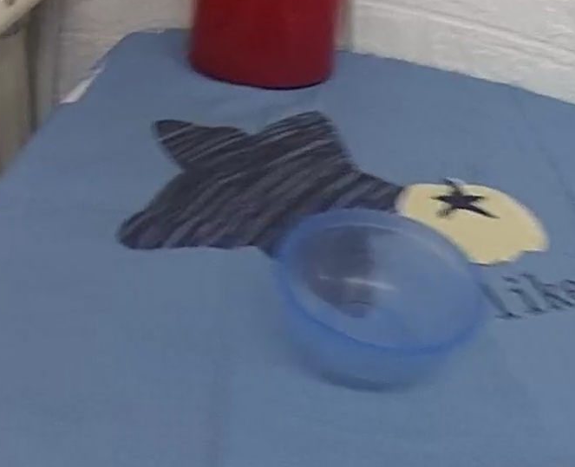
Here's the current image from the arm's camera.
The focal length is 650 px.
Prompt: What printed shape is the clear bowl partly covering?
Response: The dark star shape

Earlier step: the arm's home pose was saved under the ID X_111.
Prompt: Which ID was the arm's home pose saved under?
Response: The home pose was saved under X_111.

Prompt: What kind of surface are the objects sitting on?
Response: A blue cloth with printed designs

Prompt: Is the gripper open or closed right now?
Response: Can't tell, no gripper in view

Prompt: need distance the blue tablecloth at <133, 394> to the spot at <357, 429>
In millimetres, please. No need to be exact.
Response: roughly 102 mm

Prompt: i need the depth for the blue tablecloth at <133, 394>
In millimetres, please. No need to be exact.
Response: roughly 278 mm

Prompt: Is the separation between the spot at <357, 429> and the camera under 360 mm? True or false?
Response: true

Prompt: From where this photo was taken, how far away is the spot at <482, 29> in millimetres? No need to be exact.
Response: roughly 628 mm

